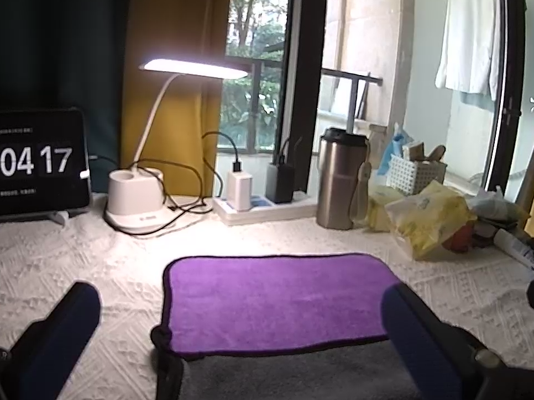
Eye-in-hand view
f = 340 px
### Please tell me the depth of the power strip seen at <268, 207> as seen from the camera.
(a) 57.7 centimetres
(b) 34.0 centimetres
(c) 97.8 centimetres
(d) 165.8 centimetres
a

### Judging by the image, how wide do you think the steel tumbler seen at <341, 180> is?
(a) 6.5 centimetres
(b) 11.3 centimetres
a

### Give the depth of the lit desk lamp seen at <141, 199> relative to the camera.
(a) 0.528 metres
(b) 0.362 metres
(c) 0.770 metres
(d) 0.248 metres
a

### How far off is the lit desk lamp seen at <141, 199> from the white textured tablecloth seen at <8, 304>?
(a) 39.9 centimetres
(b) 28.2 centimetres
b

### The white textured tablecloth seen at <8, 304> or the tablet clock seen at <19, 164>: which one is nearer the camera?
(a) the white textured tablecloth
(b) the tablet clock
a

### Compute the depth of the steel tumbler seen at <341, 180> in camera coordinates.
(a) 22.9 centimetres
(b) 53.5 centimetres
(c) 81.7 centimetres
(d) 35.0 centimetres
b

